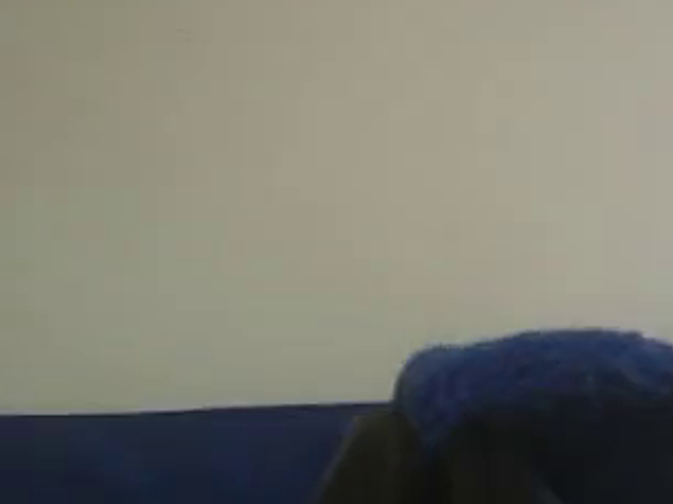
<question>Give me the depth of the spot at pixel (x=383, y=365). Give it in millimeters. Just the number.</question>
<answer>361</answer>
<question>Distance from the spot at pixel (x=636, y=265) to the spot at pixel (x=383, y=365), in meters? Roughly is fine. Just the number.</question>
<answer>0.09</answer>
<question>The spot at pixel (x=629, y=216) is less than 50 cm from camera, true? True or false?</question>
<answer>true</answer>
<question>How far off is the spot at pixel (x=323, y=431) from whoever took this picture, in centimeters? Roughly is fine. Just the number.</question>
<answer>34</answer>
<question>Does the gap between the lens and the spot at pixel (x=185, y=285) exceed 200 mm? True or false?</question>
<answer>true</answer>
